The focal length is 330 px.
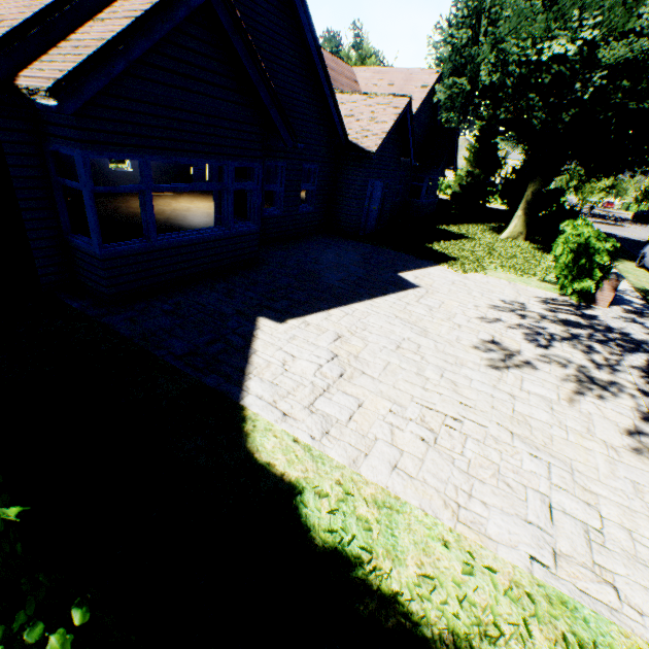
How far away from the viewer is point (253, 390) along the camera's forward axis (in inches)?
179

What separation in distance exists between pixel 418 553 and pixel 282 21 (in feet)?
38.4

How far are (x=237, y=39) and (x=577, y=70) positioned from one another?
1203 centimetres

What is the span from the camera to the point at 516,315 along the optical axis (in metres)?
8.41

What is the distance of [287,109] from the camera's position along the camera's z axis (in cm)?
994

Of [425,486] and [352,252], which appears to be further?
[352,252]

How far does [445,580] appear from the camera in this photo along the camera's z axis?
276cm

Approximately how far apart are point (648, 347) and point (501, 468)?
6.65 m

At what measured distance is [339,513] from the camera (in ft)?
10.2

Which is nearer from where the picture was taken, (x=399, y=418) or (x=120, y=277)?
(x=399, y=418)

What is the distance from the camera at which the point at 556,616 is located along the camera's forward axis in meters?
2.61

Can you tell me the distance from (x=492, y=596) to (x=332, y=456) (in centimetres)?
181

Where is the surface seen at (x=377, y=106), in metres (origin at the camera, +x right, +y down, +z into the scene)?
(2.10, -8.63, 13.14)

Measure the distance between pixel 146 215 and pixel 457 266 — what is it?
9993 millimetres

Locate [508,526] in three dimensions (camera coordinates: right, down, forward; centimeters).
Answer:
(182, 201, 326)

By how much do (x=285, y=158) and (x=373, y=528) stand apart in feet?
34.7

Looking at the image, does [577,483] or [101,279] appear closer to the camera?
[577,483]

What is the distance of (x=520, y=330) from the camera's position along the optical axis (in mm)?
7635

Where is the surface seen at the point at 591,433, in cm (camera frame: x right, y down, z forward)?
(381, 156, 471)

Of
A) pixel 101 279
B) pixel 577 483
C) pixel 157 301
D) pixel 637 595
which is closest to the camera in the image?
pixel 637 595

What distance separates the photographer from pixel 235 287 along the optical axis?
7.61 meters

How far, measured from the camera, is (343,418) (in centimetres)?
430

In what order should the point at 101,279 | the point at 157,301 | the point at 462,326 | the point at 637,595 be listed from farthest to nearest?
1. the point at 462,326
2. the point at 157,301
3. the point at 101,279
4. the point at 637,595
